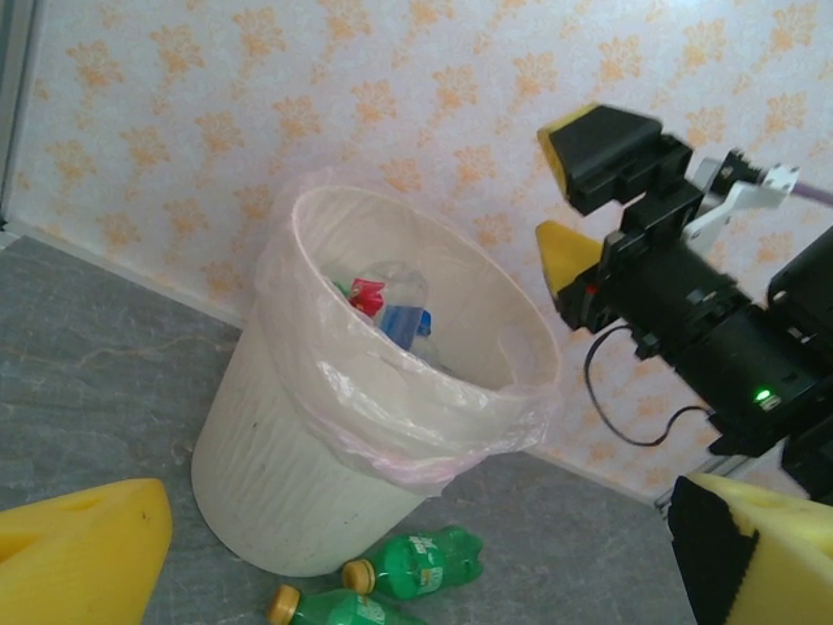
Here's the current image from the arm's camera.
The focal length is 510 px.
Which has the larger distance to the camera, the yellow-capped green bottle at (414,565) or the bin at (333,430)? Reply in plain English.
Of the yellow-capped green bottle at (414,565) and the bin at (333,430), the one farther from the camera is the yellow-capped green bottle.
From this photo, how wide is the bin at (333,430)? Reply in plain English.
Edge to edge, the bin at (333,430) spans 24.4 cm.
Before I go further, how long is the bin at (333,430)? Reply in plain English.
A ruler laid along the bin at (333,430) would read about 36.5 cm.
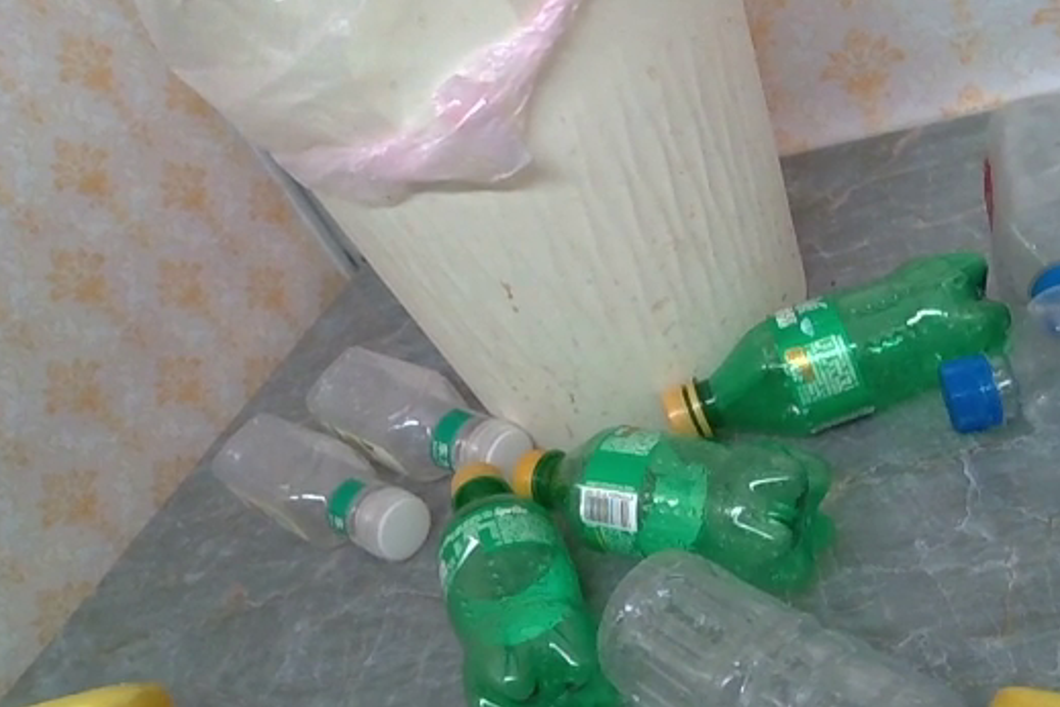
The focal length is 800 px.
From this photo, how wide is the green bottle at (840,356)? Reply in plain English.
Edge to edge, the green bottle at (840,356) spans 5.8 cm.
Before I go further, how long is the green bottle at (840,356)? Reply in plain English.
A ruler laid along the green bottle at (840,356) would read about 15.3 cm.
